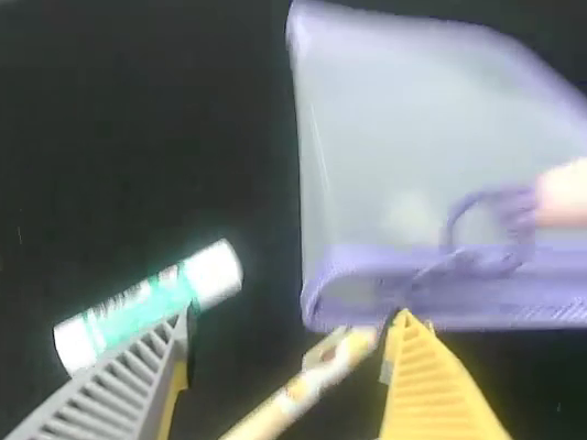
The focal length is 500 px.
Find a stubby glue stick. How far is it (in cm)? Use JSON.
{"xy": [149, 304], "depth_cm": 23.4}
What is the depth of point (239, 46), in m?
0.353
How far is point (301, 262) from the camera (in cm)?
25.0
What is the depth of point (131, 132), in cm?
31.4
